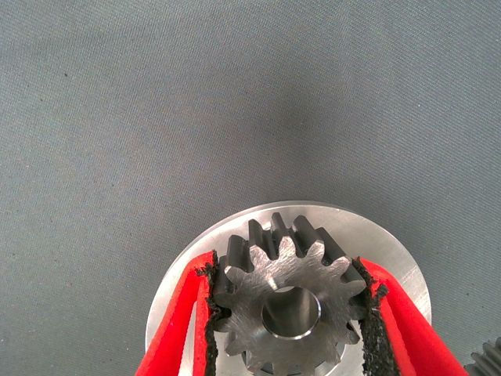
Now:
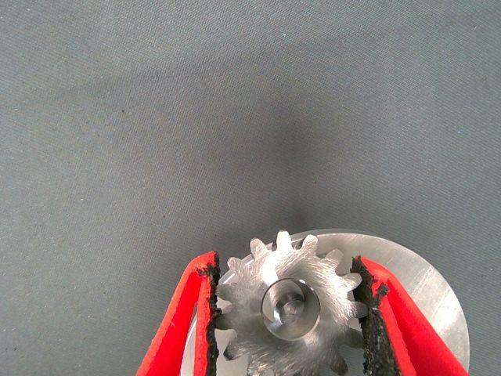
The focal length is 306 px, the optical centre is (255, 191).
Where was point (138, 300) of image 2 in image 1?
[88, 268]
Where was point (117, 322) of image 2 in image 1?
[68, 289]
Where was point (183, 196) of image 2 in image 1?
[130, 165]
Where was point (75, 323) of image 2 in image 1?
[26, 289]
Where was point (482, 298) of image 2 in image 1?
[432, 274]
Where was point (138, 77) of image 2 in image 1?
[80, 41]
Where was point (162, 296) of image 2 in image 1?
[112, 264]
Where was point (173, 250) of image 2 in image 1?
[122, 219]
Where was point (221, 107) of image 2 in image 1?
[167, 75]
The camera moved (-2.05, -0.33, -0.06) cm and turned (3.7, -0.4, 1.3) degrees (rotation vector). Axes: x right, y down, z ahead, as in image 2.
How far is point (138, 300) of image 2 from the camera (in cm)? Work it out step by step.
In image 1: (88, 268)
Lens distortion: small
Corrected for the turn = (88, 268) rotated by (-3.7, 0.4, -1.3) degrees = (90, 293)
Parallax in x = 90 - 138 = -48 px
Pixels from centre = 90 - 255 = -165 px
Depth = (focal length · move right - pixels from centre · move ahead) / parallax = (306 · (-2.05) - (-165) · (-0.06)) / (-48) = (-627.3 - 9.9) / (-48) = -637.2 / (-48) = 13.3 cm
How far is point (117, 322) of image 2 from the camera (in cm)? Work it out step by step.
In image 1: (68, 289)
Lens distortion: small
Corrected for the turn = (68, 289) rotated by (-3.7, 0.4, -1.3) degrees = (69, 315)
Parallax in x = 69 - 117 = -48 px
Pixels from centre = 69 - 255 = -186 px
Depth = (focal length · move right - pixels from centre · move ahead) / parallax = (306 · (-2.05) - (-186) · (-0.06)) / (-48) = (-627.3 - 11.16) / (-48) = -638.46 / (-48) = 13.3 cm
